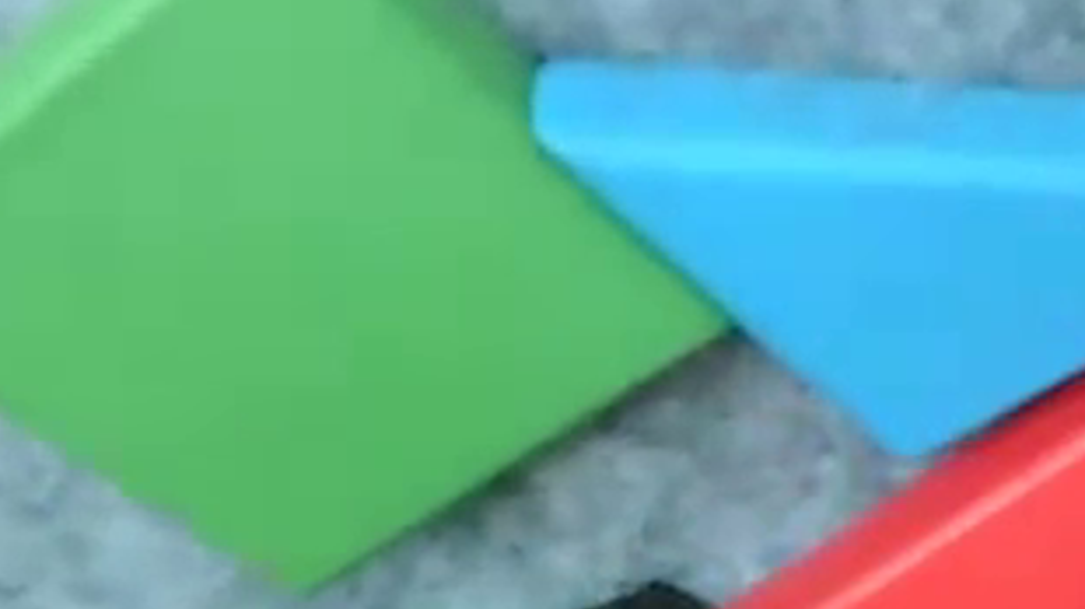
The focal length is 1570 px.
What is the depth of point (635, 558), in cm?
11.0
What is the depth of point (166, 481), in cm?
9.4
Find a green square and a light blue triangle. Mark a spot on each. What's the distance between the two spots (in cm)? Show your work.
Green square: pixel (243, 232), depth ≈ 8.5 cm
Light blue triangle: pixel (936, 250), depth ≈ 8.8 cm
Gap across the image ≈ 3.8 cm
Depth gap = 8.8 - 8.5 = 0.3 cm
Total distance = sqrt(gap across the image^2 + depth gap^2) = sqrt(3.8^2 + 0.3^2) = 3.8 cm
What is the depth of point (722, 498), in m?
0.108
